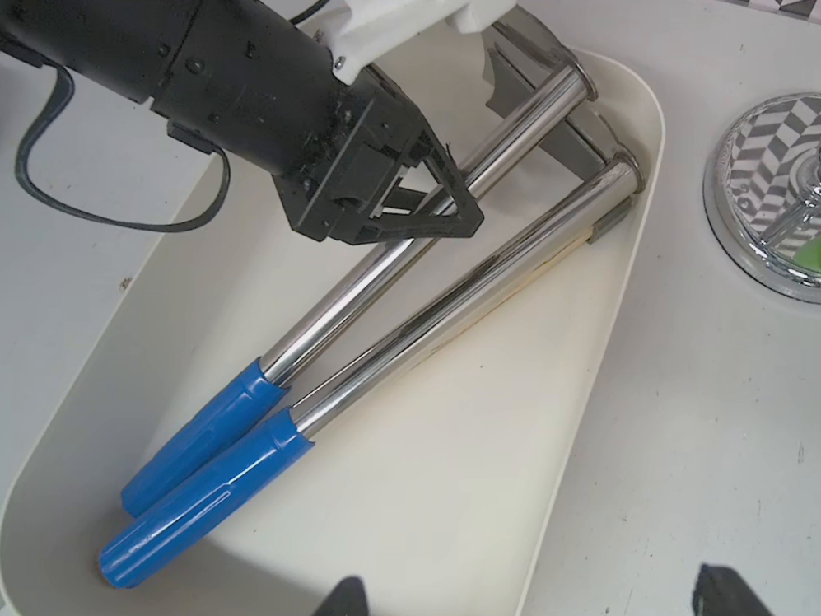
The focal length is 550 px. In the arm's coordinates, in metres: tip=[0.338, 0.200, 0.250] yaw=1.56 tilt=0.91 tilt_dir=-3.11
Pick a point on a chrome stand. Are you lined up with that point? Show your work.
Chrome stand: pixel (818, 174)
Spot straight below the gripper: (511, 569)
Error right in the image ≈ 0.212 m
Error up in the image ≈ 0.227 m
Image right, in the arm's axes = (cos(yaw), sin(yaw)) = (cos(1.56), sin(1.56)) = (0.011, 1.000)
Image up, in the arm's axes = (-sin(yaw), cos(yaw)) = (-1.000, 0.011)
Move = error right × image right + error up × image up = 0.212 × (0.011, 1.000) + 0.227 × (-1.000, 0.011) = (-0.225, 0.214) m
New position = tip + move = (0.338, 0.200) + (-0.225, 0.214) = (0.113, 0.414) m
Distance to move = √((-0.225)² + 0.214²) = 0.311 m
Lined up (within 0.02 m)? 0.311 ≥ 0.02, so no
